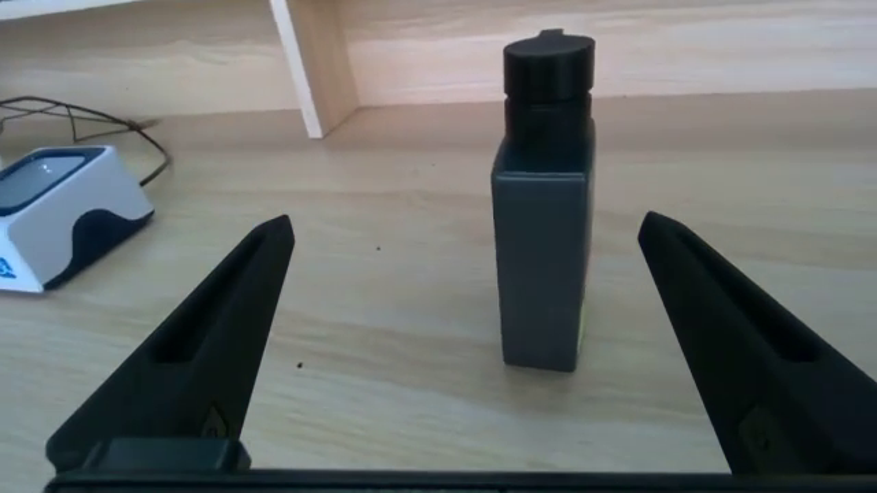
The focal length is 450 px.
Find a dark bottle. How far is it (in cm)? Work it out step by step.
Position in the image: (544, 234)
Opposite edges: (492, 197), (592, 202)
Apparent size = √((592 − 492)² + (202 − 197)²) = 100 px
True size ≈ 3.4 cm
Depth = focal length × true size ÷ apparent size = 450 × 3.4 ÷ 100 = 15.3 cm
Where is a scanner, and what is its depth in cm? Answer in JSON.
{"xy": [62, 212], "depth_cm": 33.3}
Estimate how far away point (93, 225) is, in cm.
35.6
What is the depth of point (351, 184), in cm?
39.9
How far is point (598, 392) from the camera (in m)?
0.195
